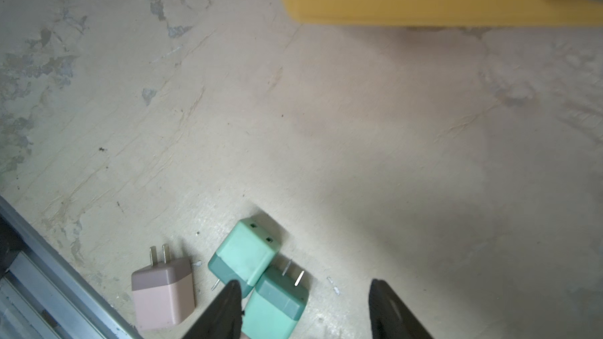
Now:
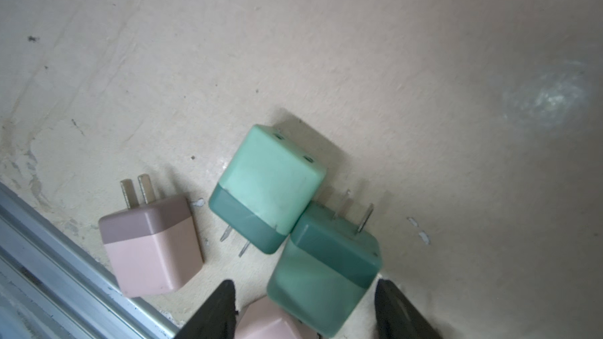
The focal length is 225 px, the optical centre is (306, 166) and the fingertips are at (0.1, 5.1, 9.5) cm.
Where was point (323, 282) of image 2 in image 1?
[272, 317]
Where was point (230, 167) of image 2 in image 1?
[223, 244]
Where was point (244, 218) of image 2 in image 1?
[228, 275]
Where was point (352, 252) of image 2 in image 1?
[291, 298]
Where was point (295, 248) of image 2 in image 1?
[257, 295]
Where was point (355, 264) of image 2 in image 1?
[292, 306]
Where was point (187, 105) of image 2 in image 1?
[199, 200]
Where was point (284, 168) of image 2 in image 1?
[254, 246]
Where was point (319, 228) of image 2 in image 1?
[272, 283]
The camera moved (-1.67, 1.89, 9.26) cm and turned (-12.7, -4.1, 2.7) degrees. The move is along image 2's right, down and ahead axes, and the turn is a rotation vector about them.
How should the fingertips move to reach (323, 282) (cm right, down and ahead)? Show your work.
In image 1: (272, 317)
Lens distortion: small, but non-square pixels can throw off triangulation
Estimated depth ≈ 10.2 cm
Right of the camera ≈ 0.8 cm
Down from the camera ≈ 4.9 cm
From the fingertips = (right, down, depth) − fingertips = (0.8, 4.9, 10.2) − (0.1, 5.1, 9.5) = (0.7, -0.2, 0.7) cm
Between the fingers? maybe
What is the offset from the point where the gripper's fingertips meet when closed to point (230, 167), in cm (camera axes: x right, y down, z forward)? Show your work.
In image 1: (223, 244)
Lens distortion: small, but non-square pixels can throw off triangulation
Estimated depth ≈ 10.5 cm
Right of the camera = (x − centre x) × depth / focal length = (230 − 306) × 10.5 / 225 = -3.5 cm
Down from the camera = (y − centre y) × depth / focal length = (167 − 166) × 10.5 / 225 = 0.0 cm
From the fingertips = (right, down, depth) − fingertips = (-3.5, 0.0, 10.5) − (0.1, 5.1, 9.5) = (-3.6, -5.1, 1.0) cm
Between the fingers? no
